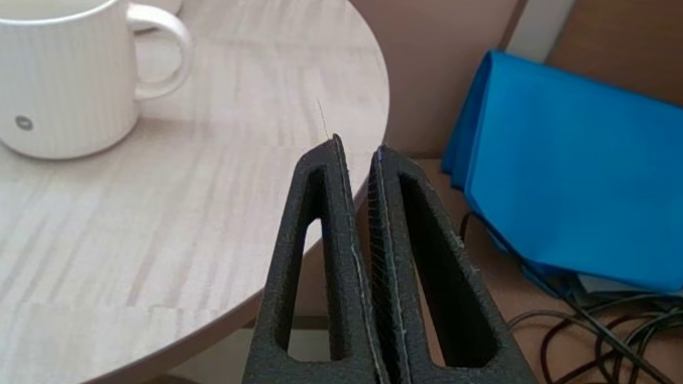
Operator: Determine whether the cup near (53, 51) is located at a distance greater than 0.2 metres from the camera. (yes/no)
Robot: yes
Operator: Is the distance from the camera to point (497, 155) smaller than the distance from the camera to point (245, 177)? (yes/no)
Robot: no
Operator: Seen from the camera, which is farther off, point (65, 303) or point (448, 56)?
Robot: point (448, 56)
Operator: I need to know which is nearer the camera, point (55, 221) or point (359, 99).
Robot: point (55, 221)
